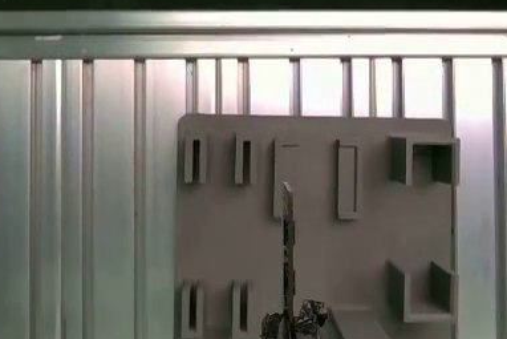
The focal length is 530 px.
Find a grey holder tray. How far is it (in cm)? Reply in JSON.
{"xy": [373, 181], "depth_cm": 39.5}
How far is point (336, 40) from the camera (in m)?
0.406
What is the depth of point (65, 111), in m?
0.400
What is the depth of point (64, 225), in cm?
39.8
